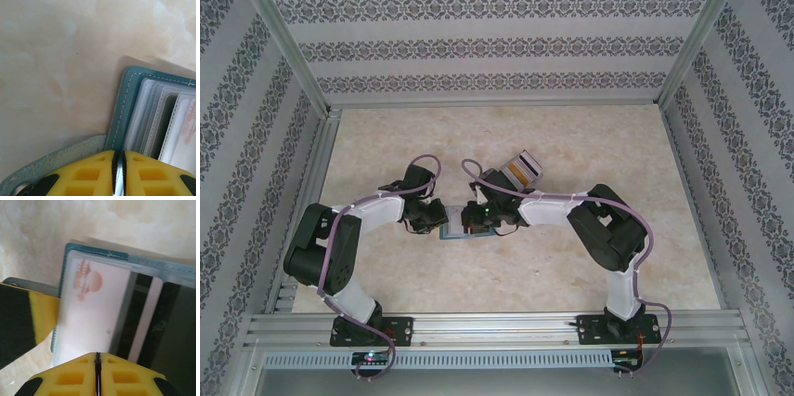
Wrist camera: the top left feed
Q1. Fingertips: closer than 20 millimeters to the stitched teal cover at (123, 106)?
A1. no

